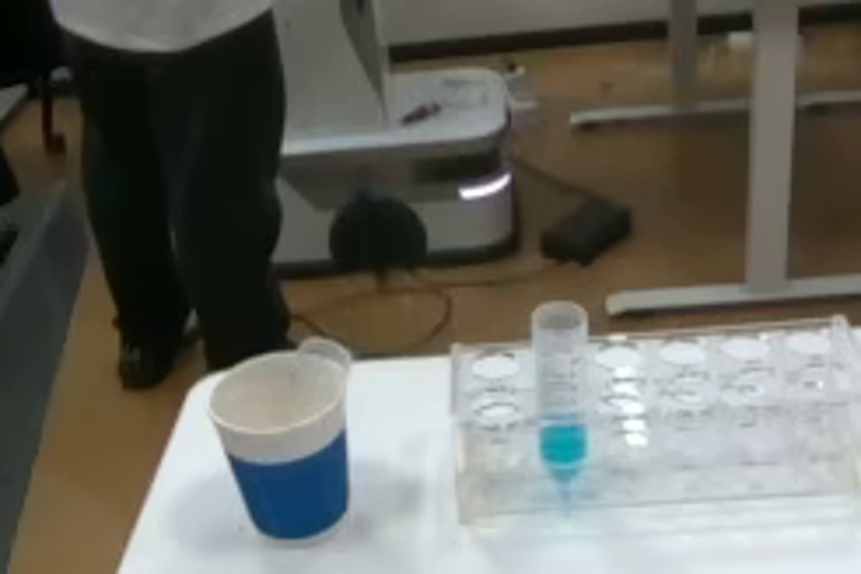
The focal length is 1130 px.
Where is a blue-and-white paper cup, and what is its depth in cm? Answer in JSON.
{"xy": [285, 397], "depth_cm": 65.6}
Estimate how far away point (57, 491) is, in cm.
187.5
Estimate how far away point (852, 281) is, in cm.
213.3
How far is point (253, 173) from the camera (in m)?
1.694
